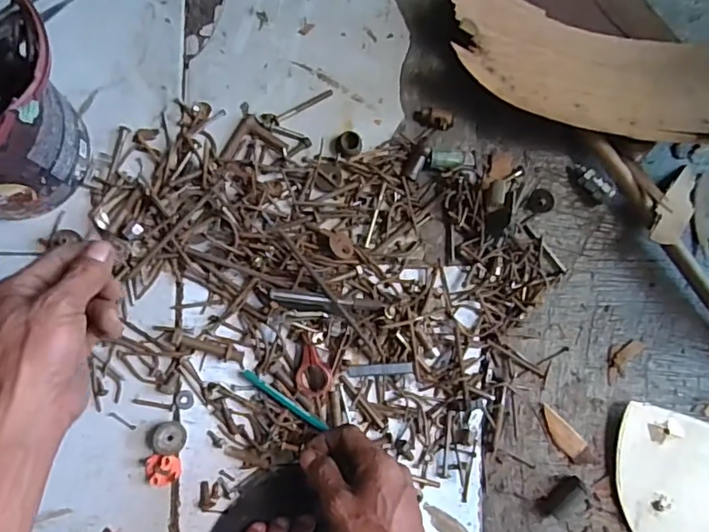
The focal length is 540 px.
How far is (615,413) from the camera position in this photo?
0.552 m

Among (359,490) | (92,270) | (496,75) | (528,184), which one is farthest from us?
(528,184)

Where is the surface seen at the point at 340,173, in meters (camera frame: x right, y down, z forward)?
(-0.013, -0.090, 0.530)

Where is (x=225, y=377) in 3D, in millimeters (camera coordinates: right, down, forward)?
(-121, 106, 502)

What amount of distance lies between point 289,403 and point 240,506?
10.4 centimetres

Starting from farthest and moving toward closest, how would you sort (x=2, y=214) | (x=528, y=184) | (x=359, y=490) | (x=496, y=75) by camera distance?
1. (x=528, y=184)
2. (x=496, y=75)
3. (x=2, y=214)
4. (x=359, y=490)

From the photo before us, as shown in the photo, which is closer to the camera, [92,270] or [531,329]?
[92,270]

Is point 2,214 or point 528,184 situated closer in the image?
point 2,214

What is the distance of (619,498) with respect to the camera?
1.779ft

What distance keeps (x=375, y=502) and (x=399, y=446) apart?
0.373 ft

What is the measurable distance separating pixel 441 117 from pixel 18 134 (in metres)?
0.367

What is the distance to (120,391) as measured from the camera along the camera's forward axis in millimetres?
490

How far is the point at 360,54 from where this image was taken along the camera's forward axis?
553mm

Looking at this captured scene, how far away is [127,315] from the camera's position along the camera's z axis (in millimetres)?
499

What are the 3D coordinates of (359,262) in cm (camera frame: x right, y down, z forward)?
(0.5, -0.3, 52.4)

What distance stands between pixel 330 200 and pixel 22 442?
0.322 meters

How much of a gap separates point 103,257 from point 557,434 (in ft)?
1.500

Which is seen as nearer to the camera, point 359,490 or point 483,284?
point 359,490

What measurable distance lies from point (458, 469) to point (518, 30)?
44.2 cm

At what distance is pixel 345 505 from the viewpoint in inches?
15.82

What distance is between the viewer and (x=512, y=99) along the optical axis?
520 mm

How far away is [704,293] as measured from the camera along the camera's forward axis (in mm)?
558

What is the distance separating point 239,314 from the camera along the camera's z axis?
0.509m
